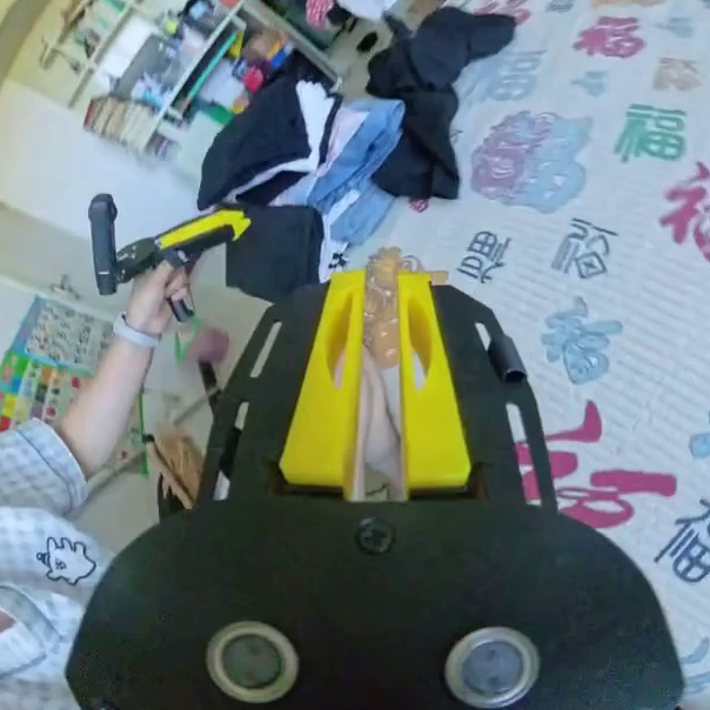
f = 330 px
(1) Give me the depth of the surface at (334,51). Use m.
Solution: 1.71 m.
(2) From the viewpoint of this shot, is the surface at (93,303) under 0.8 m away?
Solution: No.
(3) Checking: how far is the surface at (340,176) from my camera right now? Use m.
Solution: 0.49 m.
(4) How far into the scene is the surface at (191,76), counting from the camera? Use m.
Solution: 1.43 m.
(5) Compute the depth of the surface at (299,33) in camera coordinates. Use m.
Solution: 1.50 m.
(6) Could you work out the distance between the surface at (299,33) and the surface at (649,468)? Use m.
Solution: 2.67 m.
